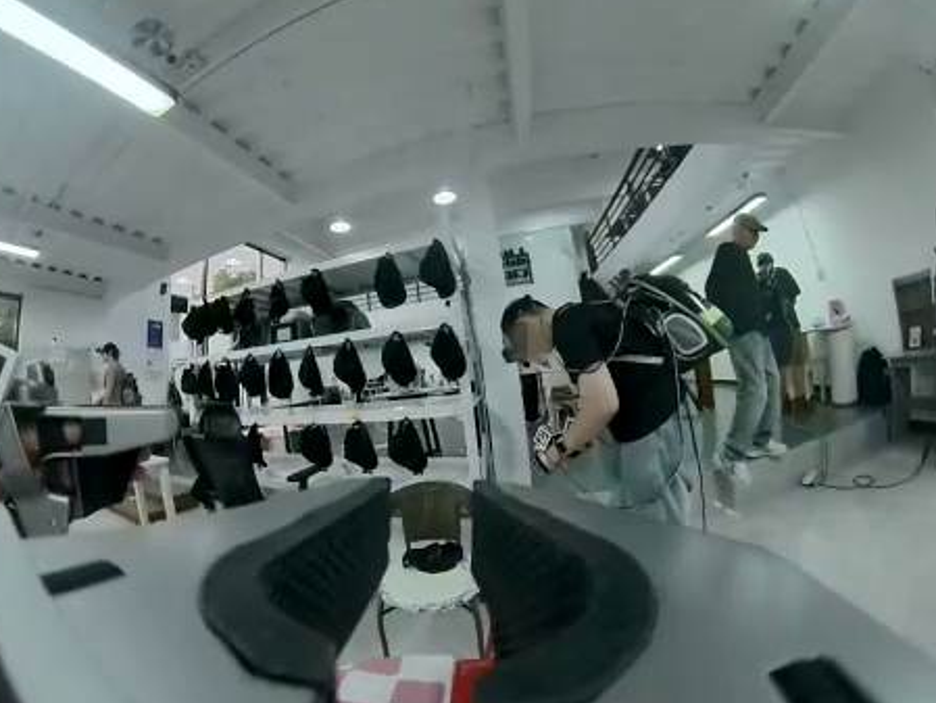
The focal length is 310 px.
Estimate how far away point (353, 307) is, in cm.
184.2
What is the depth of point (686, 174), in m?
2.749
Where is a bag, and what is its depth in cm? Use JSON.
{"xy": [397, 359], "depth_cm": 144.8}
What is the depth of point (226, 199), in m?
2.428
